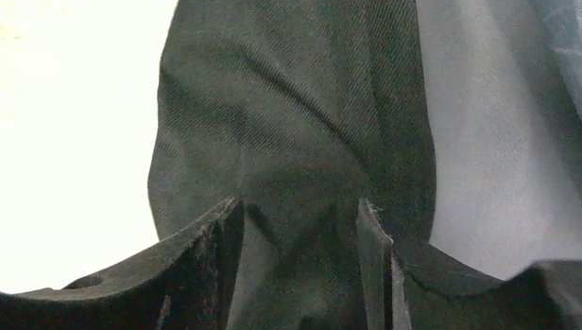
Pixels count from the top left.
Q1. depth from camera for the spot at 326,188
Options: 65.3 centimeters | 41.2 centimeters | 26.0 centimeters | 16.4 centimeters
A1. 16.4 centimeters

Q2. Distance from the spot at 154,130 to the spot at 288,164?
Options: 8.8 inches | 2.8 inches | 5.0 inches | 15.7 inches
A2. 2.8 inches

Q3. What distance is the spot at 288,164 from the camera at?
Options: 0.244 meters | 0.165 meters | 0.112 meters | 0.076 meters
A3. 0.165 meters

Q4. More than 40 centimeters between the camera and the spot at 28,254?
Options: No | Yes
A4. No

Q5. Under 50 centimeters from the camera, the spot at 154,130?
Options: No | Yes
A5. Yes

